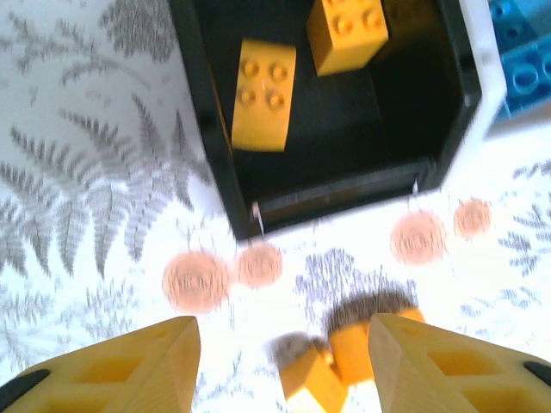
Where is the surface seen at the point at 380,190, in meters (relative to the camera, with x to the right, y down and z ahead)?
(0.055, -0.009, 0.181)

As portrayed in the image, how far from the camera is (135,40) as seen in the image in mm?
203

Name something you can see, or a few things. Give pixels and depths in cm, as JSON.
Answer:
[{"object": "black bin", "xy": [216, 172], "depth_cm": 13.6}]

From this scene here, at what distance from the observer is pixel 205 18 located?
0.204m

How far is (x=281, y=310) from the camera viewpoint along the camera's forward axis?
0.214 m

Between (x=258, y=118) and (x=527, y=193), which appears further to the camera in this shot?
(x=527, y=193)

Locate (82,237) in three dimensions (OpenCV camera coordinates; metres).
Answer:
(-0.118, 0.019, 0.201)

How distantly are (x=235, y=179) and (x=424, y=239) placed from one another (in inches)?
5.78

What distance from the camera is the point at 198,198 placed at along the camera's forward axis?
20.8cm

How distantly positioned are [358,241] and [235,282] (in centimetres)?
8.4

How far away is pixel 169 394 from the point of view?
2.77 inches

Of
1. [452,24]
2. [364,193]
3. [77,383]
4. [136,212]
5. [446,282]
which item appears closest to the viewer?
[77,383]

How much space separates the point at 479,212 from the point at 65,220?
267mm

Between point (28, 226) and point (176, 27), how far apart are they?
0.152 m

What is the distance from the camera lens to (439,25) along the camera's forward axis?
0.145 m

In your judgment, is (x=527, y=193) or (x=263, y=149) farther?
(x=527, y=193)

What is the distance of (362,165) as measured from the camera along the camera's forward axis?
21.6cm

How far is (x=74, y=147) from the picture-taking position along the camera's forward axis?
0.655 ft
